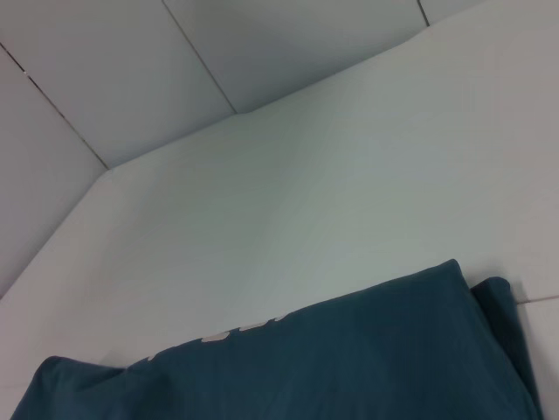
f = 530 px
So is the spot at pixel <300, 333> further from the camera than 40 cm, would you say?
Yes.
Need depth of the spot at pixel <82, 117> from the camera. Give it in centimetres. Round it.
Around 115 cm.
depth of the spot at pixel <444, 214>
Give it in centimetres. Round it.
Around 49 cm.
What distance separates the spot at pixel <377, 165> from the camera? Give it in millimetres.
Around 622 mm.
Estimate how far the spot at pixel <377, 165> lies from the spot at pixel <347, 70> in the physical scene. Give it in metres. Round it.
Around 0.34 m.
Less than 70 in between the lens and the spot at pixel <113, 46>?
Yes.
